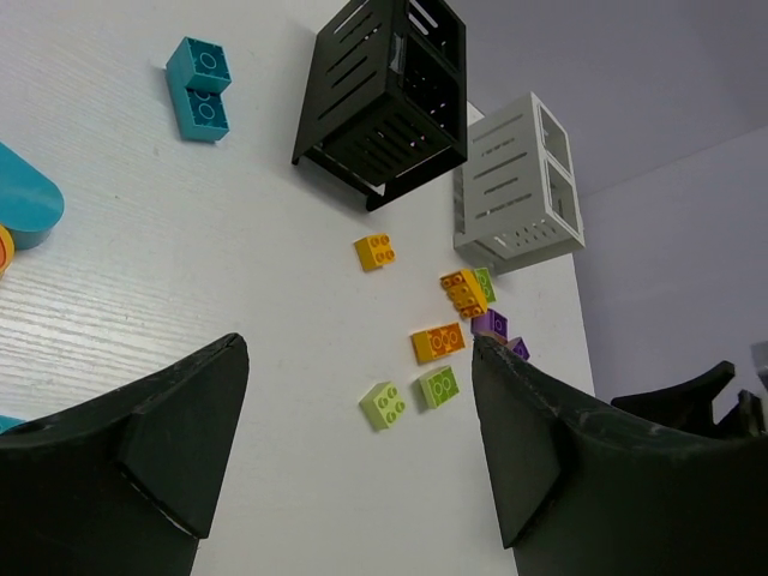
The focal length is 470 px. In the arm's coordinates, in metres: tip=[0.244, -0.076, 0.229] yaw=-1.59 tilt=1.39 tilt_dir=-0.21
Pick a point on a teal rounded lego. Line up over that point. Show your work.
Teal rounded lego: at (30, 198)
Spot straight below the gripper: (113, 421)
Gap right in the image ≈ -0.080 m
Gap up in the image ≈ 0.108 m
Image right, in the arm's axes = (cos(yaw), sin(yaw)) = (cos(-1.59), sin(-1.59)) = (-0.019, -1.000)
Image up, in the arm's axes = (-sin(yaw), cos(yaw)) = (1.000, -0.019)
Move = gap right * image right + gap up * image up = -0.080 * (-0.019, -1.000) + 0.108 * (1.000, -0.019) = (0.110, 0.078) m
New position = tip + move = (0.244, -0.076) + (0.110, 0.078) = (0.354, 0.002) m
Distance to move = sqrt(0.110^2 + 0.078^2) = 0.135 m
Lined up already (within 0.02 m)? 0.135 >= 0.02, so no
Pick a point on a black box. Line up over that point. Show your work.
Black box: at (385, 101)
Spot straight below the gripper: (113, 421)
Gap right in the image ≈ 0.108 m
Gap up in the image ≈ 0.251 m
Image right, in the arm's axes = (cos(yaw), sin(yaw)) = (cos(-1.59), sin(-1.59)) = (-0.019, -1.000)
Image up, in the arm's axes = (-sin(yaw), cos(yaw)) = (1.000, -0.019)
Move = gap right * image right + gap up * image up = 0.108 * (-0.019, -1.000) + 0.251 * (1.000, -0.019) = (0.249, -0.113) m
New position = tip + move = (0.244, -0.076) + (0.249, -0.113) = (0.493, -0.189) m
Distance to move = sqrt(0.249^2 + (-0.113)^2) = 0.273 m
Lined up already (within 0.02 m)? 0.273 >= 0.02, so no
